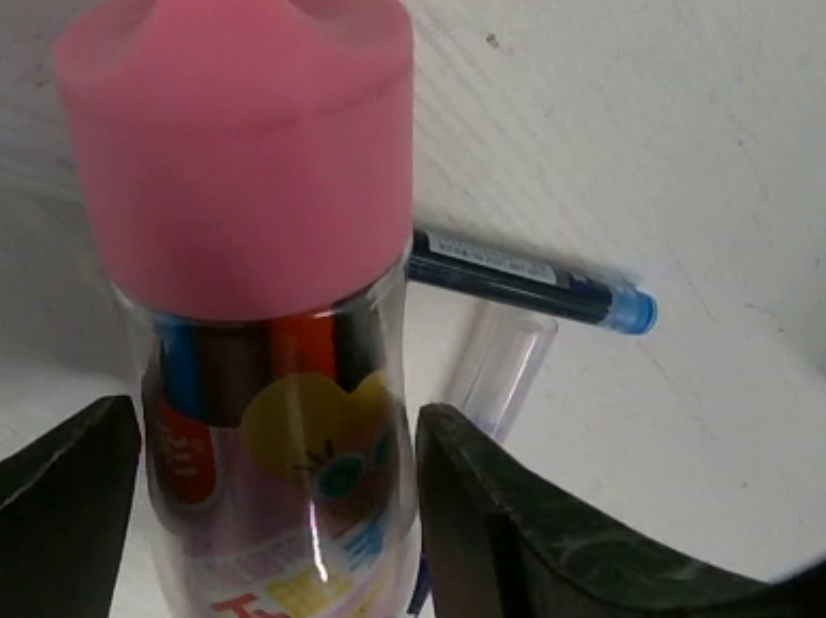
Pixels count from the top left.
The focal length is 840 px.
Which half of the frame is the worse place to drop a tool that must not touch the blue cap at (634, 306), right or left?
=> Right.
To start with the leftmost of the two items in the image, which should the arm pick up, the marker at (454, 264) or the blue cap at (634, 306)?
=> The marker.
